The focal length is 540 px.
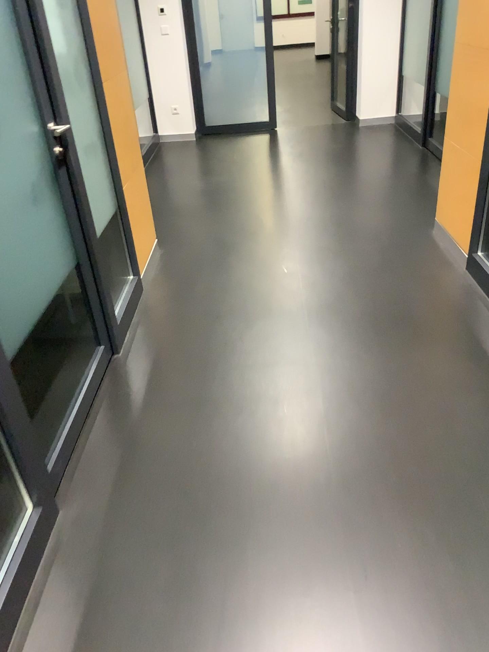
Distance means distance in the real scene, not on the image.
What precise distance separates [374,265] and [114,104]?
1.67 metres

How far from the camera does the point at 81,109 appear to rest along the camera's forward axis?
7.58 feet

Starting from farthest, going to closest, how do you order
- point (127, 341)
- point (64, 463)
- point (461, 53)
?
point (461, 53) > point (127, 341) > point (64, 463)

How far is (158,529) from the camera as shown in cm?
164

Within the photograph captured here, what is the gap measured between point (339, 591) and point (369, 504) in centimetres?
30

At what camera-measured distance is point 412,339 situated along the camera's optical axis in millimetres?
2414

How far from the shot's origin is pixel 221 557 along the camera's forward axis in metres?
1.54

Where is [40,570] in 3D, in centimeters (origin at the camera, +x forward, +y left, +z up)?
(155, 58, -72)

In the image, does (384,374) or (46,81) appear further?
(384,374)

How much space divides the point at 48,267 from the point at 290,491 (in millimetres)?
1116

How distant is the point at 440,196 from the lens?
10.6ft

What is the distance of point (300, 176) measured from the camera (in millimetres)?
4625

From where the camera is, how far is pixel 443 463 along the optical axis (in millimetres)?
1771

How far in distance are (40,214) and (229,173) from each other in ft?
10.7

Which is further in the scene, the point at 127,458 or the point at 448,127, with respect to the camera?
the point at 448,127

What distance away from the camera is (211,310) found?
279cm

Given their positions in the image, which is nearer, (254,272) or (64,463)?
(64,463)

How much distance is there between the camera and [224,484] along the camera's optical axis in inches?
69.9

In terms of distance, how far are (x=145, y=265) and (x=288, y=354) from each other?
125cm

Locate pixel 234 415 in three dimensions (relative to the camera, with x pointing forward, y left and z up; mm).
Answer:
(2070, 35, -369)

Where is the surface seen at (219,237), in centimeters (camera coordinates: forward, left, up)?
(367, 17, 56)

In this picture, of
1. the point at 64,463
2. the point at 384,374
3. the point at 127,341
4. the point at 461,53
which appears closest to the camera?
the point at 64,463

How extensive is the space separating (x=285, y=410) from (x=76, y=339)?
1.18 metres
